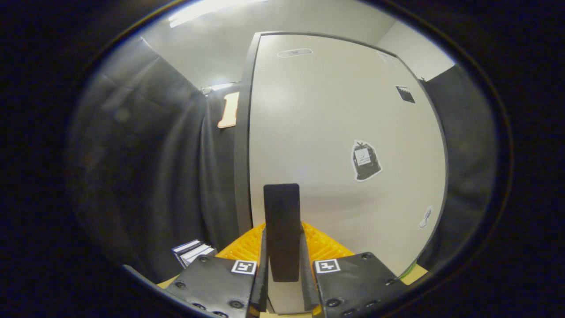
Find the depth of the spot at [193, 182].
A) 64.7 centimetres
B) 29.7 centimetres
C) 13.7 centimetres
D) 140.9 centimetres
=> A)
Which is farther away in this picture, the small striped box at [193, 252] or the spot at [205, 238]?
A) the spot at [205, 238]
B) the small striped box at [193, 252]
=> A)
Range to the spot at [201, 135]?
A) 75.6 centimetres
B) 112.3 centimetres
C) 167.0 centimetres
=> A)
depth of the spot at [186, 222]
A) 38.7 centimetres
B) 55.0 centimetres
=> B)
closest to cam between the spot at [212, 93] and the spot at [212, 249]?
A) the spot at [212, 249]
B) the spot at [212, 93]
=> A)
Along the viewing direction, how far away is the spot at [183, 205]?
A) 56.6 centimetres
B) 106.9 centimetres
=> A)
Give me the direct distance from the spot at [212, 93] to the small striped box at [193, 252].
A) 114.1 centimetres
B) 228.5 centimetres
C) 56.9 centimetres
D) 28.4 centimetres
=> A)
